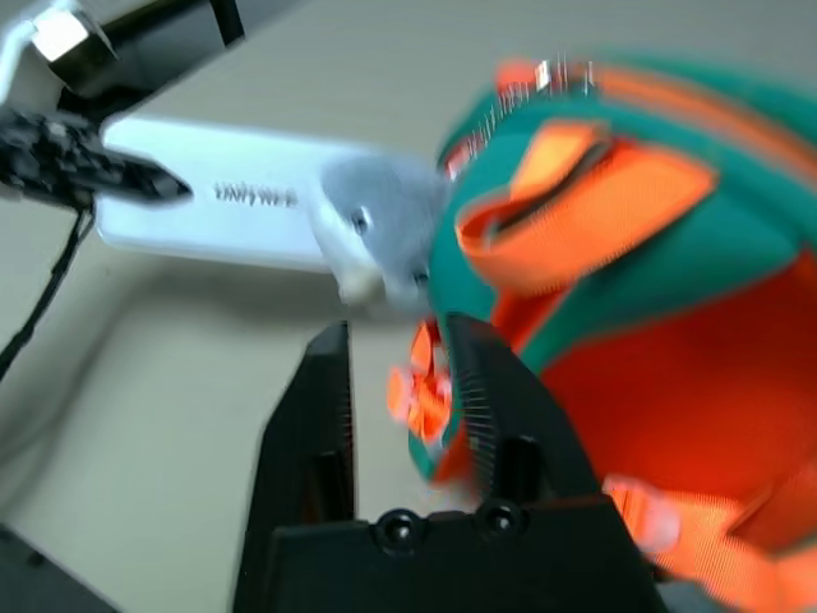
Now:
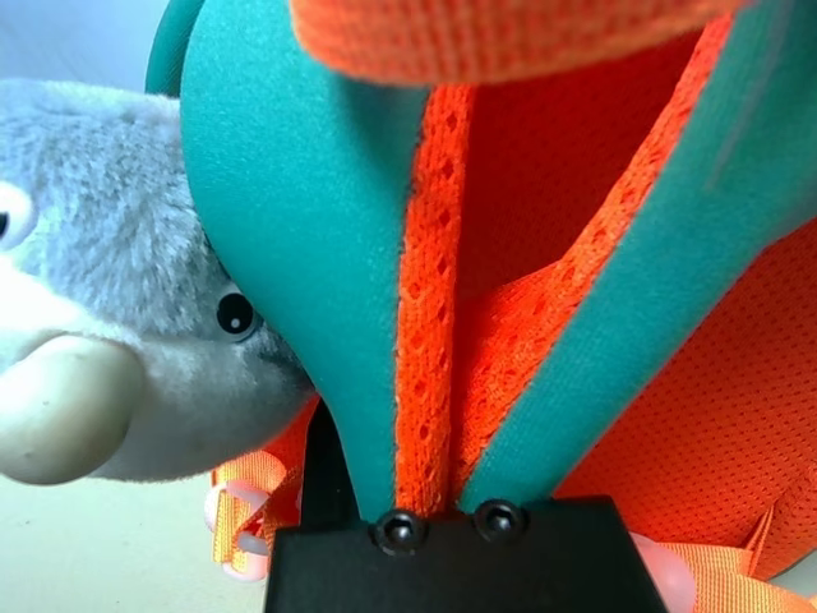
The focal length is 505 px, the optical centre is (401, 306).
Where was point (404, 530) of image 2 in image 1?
on the gripper
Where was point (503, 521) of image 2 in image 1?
on the gripper
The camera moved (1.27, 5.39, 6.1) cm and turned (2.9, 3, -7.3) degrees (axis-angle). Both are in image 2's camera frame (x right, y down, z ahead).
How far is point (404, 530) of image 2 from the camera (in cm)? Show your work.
Match in image 1: it moves with the camera, so can't triangulate
Estimated depth ≈ 6.9 cm
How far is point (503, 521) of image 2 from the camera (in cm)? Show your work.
Match in image 1: it moves with the camera, so can't triangulate
Estimated depth ≈ 7.0 cm
